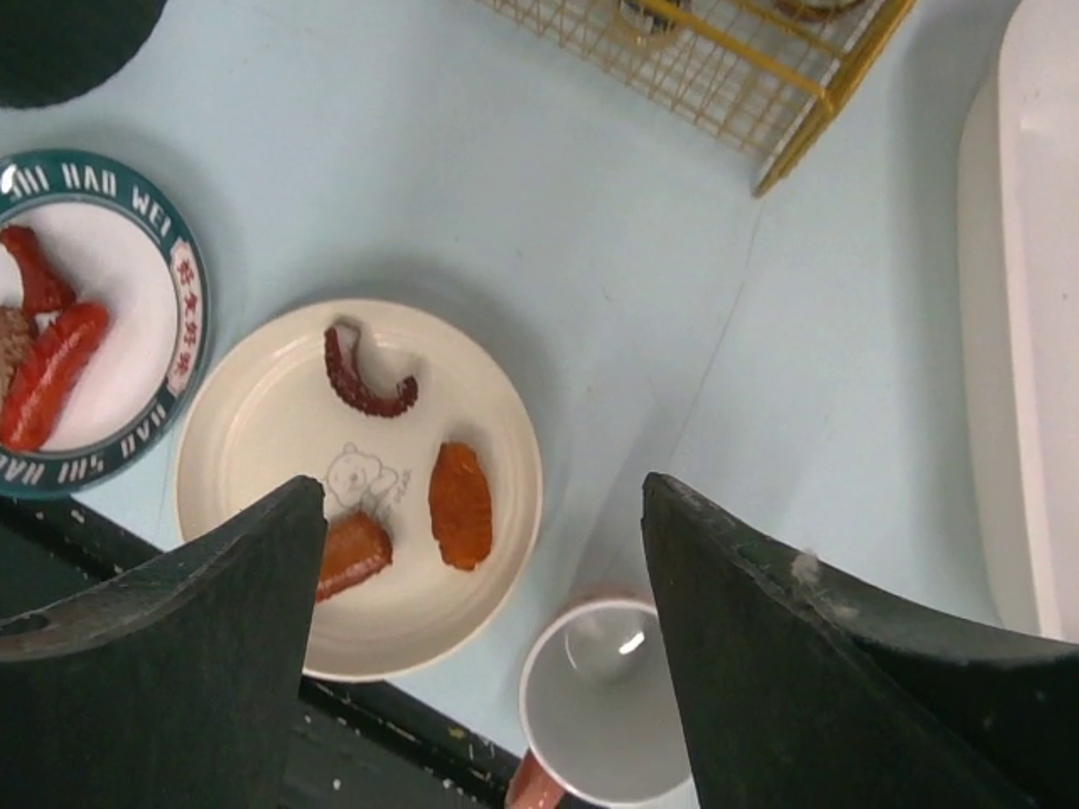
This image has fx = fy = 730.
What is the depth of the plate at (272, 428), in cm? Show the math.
Physical size ~ 20.1 cm
Opposite edges: (241, 342), (491, 616)
Apparent size = sqrt((491 - 241)**2 + (616 - 342)**2) = 371 px
Distance from the camera = focal length * physical size / apparent size = 730 * 20.1 / 371 = 39.5 cm
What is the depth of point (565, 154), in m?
0.406
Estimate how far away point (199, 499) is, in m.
0.397
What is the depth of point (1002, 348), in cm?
31.1
